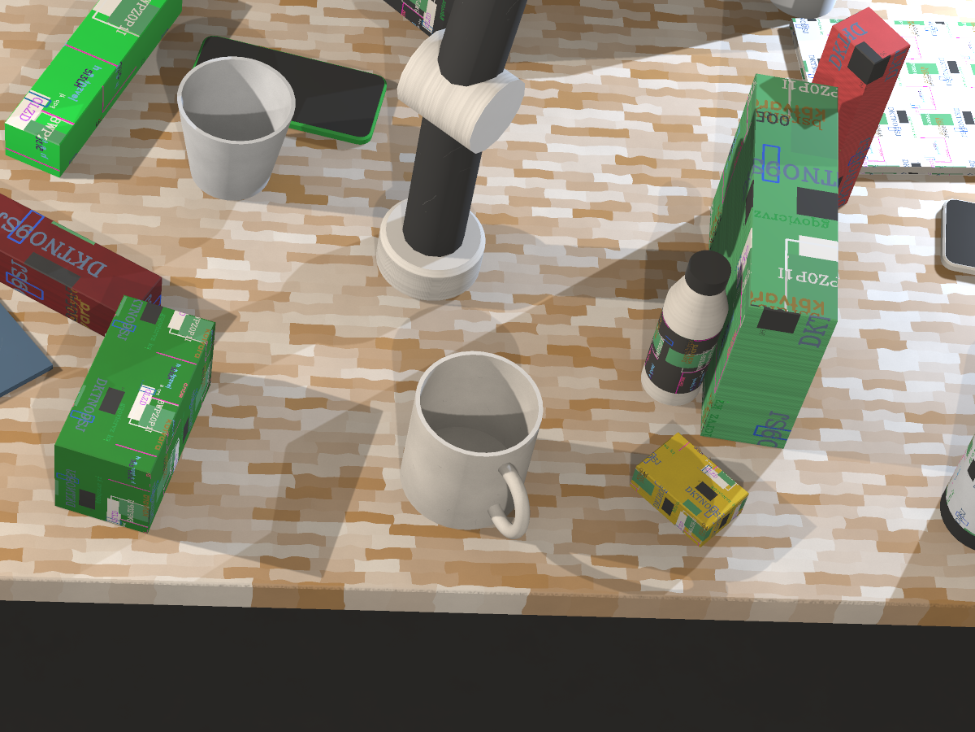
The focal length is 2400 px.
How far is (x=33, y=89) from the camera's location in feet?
5.846

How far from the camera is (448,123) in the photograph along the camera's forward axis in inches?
63.67

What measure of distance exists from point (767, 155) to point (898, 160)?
251 mm

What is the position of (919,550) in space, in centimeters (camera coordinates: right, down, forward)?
(30.5, 13.0, 169.5)

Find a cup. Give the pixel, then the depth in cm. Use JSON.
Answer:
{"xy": [234, 115], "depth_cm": 180.9}

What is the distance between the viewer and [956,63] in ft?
6.490

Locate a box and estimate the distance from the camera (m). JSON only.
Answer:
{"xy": [774, 260], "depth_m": 1.631}

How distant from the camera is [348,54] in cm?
190.1

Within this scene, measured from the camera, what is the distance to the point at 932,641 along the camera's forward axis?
275.1 centimetres

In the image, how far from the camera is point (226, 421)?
1.676 metres

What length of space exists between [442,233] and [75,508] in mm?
331

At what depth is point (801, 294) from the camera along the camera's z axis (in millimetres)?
1617

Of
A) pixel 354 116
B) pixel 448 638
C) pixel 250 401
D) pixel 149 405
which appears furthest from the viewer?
pixel 448 638

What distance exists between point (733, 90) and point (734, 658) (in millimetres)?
944

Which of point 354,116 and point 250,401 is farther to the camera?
point 354,116

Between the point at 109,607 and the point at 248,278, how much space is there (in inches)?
37.85

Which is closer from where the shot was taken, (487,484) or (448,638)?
(487,484)

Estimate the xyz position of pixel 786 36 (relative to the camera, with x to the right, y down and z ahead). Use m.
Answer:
(0.247, -0.273, 1.983)

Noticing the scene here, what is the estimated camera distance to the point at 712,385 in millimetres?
1709
